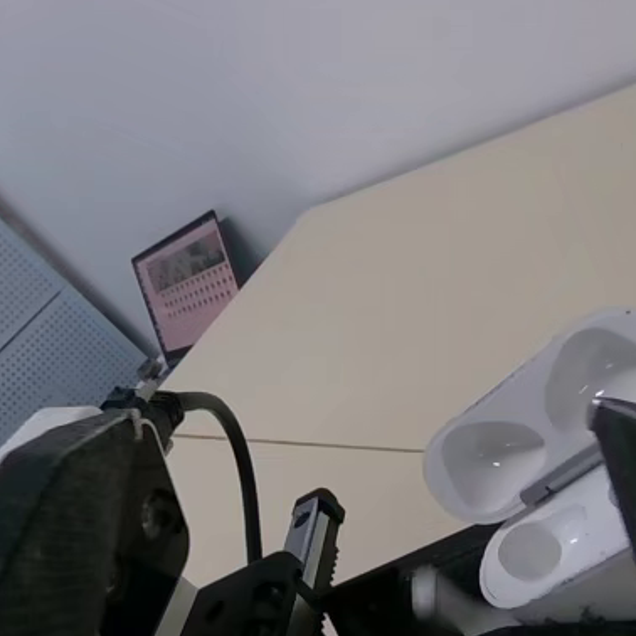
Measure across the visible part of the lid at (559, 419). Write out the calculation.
Actual size ≈ 1.7 cm
Edges: (522, 365), (580, 450)
Apparent size = sqrt((580 - 522)^2 + (450 - 365)^2) = 103 px
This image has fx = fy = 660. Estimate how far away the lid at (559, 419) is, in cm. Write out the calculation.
Distance = focal length * actual size / apparent size = 660 * 1.7 / 103 = 10.9 cm
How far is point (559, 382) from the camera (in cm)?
10.8
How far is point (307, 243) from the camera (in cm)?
78.2
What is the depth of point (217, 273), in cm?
102.4
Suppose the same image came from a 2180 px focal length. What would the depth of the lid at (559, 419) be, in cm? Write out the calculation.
Distance = focal length * actual size / apparent size = 2180 * 1.7 / 103 = 36.0 cm
